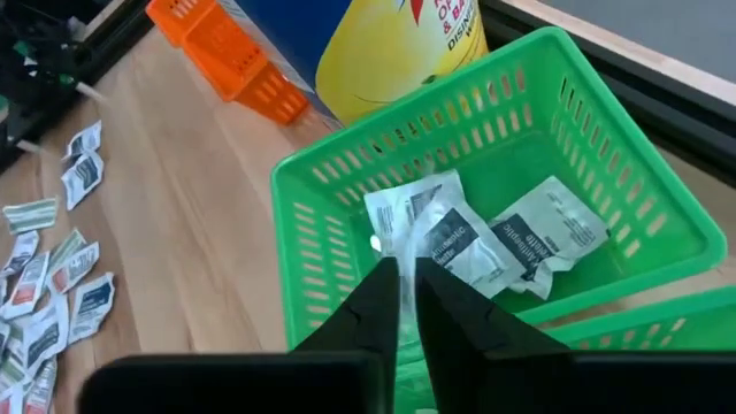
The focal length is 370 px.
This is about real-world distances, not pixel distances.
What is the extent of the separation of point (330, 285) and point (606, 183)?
0.133m

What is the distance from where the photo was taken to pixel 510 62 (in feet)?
0.548

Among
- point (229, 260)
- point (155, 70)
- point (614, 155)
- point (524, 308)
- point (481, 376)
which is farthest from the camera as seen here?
point (155, 70)

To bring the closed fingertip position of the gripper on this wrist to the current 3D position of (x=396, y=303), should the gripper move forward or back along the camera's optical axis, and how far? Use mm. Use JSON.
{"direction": "back", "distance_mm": 33}

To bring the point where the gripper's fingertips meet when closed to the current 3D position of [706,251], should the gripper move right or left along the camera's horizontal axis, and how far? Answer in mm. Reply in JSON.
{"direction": "right", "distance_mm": 87}

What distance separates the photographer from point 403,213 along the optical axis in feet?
0.657

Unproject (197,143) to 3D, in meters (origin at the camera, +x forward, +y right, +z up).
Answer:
(0.338, -0.160, 0.059)

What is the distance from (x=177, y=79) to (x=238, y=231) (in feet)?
0.767

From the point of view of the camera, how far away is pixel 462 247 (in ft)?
0.579

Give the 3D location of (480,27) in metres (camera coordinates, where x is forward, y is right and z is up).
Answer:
(0.190, 0.055, 0.093)

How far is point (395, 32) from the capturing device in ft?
0.497

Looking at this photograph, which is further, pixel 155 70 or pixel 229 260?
pixel 155 70

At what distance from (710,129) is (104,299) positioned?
0.408 meters

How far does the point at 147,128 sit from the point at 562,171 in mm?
393

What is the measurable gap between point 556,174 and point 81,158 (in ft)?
1.562

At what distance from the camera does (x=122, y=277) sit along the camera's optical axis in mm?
306

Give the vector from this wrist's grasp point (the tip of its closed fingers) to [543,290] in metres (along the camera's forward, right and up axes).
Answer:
(0.053, 0.064, -0.018)

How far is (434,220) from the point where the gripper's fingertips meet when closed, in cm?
8.0

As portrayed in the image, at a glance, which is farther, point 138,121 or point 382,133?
point 138,121

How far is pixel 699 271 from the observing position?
10.7 cm

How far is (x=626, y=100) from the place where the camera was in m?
0.176

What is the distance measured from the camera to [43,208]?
404 mm

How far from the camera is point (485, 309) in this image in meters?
0.071

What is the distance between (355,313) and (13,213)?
532 millimetres

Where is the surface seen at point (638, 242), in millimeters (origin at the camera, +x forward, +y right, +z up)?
(145, 105, -14)

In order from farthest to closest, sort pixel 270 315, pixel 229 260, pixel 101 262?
pixel 101 262
pixel 229 260
pixel 270 315
